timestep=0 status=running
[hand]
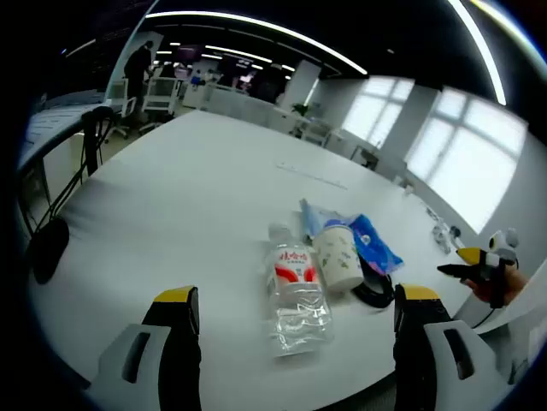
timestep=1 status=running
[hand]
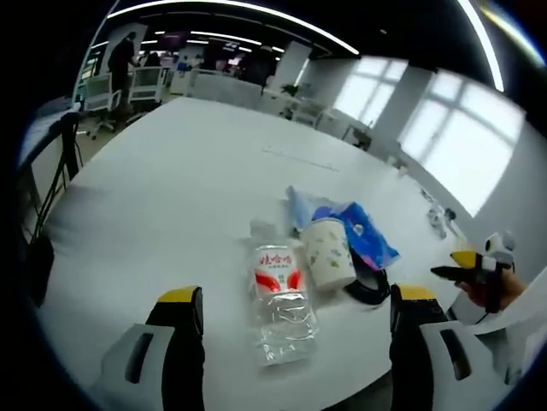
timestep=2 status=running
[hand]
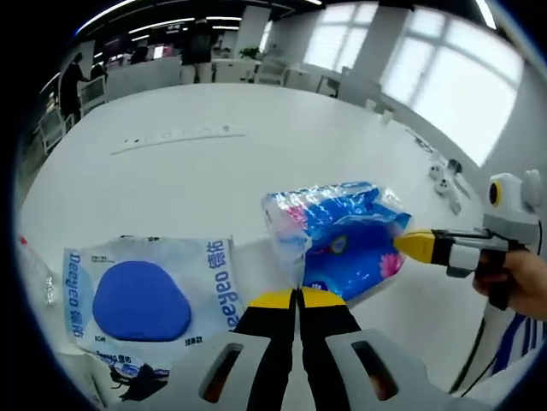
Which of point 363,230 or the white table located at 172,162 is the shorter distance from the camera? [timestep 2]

The closer one is point 363,230.

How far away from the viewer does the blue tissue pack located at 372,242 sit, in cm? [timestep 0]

The camera is 32.0 centimeters from the blue tissue pack located at 372,242.

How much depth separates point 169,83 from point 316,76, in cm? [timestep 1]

156.6 centimeters farther.

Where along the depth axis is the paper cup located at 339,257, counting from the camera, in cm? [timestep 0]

The depth is 23.1 centimeters.

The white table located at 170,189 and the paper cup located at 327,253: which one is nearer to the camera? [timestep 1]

The paper cup is the nearer one.

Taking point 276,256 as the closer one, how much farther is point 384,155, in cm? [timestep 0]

By about 125.0 centimeters.

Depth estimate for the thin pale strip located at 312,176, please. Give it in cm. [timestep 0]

It's roughly 60.6 centimeters from the lens.

